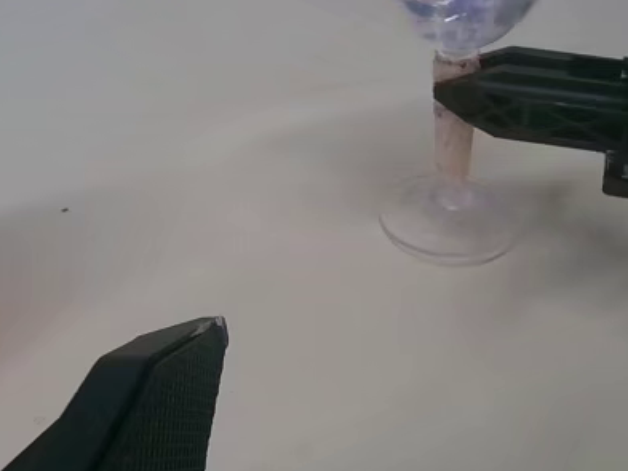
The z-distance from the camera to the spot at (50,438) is 7 centimetres.
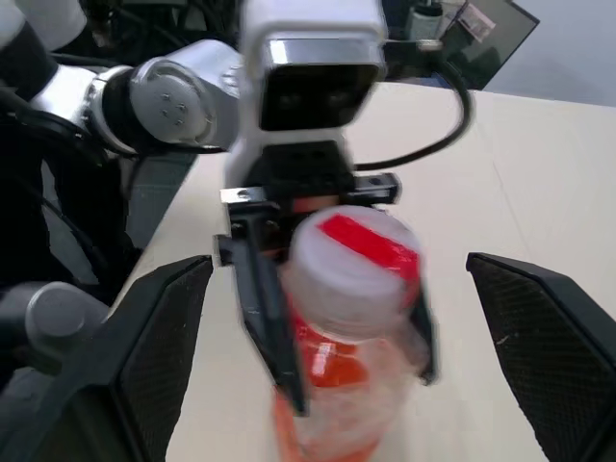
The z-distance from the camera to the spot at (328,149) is 17 centimetres.
